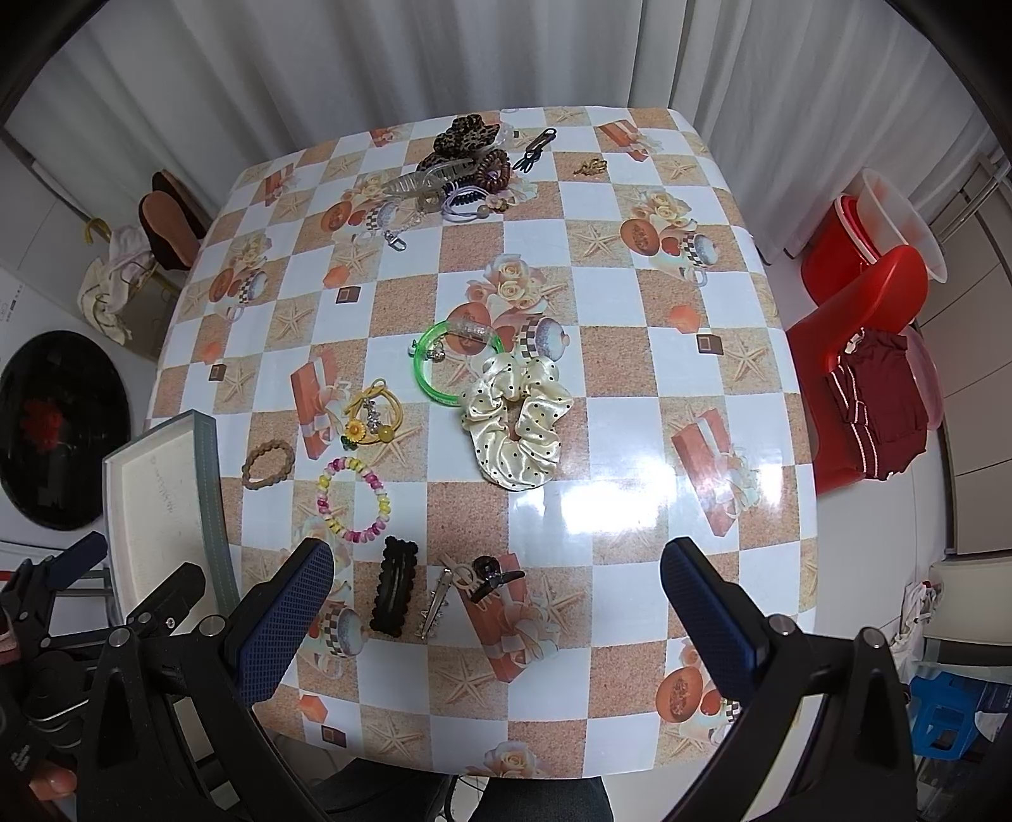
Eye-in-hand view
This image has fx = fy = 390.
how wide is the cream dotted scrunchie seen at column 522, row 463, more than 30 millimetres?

Yes

